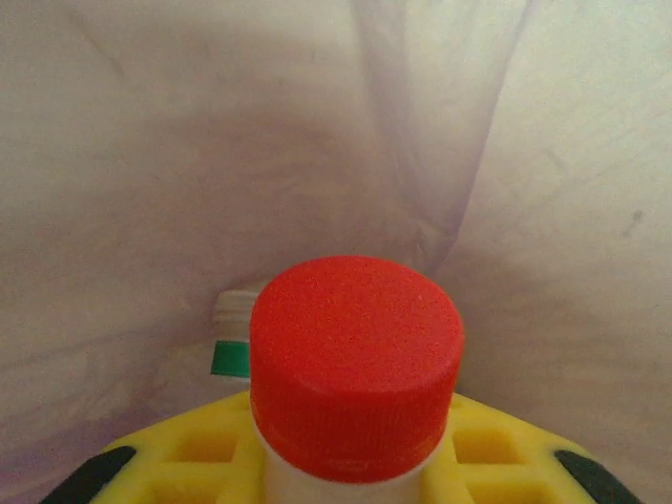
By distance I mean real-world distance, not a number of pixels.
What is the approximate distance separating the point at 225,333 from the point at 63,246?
14.0cm

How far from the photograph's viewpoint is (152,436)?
0.07m

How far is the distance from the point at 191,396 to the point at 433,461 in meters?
0.20

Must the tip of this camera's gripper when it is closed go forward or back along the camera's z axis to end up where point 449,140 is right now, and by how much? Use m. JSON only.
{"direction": "forward", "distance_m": 0.021}

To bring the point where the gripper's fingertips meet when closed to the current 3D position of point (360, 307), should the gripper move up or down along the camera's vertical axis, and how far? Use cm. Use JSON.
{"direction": "up", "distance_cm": 2.1}

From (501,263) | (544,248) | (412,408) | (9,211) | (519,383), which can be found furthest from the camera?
(519,383)

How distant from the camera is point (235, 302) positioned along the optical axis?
0.23 metres

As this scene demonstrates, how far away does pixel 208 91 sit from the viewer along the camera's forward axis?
0.278ft

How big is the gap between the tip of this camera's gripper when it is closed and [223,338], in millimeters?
148

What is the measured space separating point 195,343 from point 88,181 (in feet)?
0.54

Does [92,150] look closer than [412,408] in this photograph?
No

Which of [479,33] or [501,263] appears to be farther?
[501,263]

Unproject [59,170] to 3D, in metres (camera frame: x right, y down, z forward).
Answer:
(-0.054, -0.016, 0.080)

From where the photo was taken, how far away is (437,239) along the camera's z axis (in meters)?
0.18

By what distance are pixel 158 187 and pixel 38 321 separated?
4.9cm

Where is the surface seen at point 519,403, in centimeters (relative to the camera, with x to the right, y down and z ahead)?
(10.1, 8.4, 22.5)

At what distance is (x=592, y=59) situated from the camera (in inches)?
3.33

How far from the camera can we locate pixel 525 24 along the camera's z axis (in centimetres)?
8.2

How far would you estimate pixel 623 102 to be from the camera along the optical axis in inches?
3.57

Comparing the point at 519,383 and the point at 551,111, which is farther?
the point at 519,383

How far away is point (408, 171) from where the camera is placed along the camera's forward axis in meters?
0.13

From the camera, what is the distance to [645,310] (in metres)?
0.14

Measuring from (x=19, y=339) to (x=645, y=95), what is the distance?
16.0cm

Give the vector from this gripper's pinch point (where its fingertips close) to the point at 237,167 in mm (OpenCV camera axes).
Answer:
(-28, -53, 19)

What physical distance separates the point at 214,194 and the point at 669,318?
0.15m

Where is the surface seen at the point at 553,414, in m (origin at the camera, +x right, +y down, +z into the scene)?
(0.109, 0.082, 0.205)

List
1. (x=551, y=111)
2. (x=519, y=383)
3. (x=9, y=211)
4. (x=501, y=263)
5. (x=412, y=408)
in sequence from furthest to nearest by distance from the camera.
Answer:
(x=519, y=383) > (x=501, y=263) > (x=551, y=111) > (x=9, y=211) > (x=412, y=408)
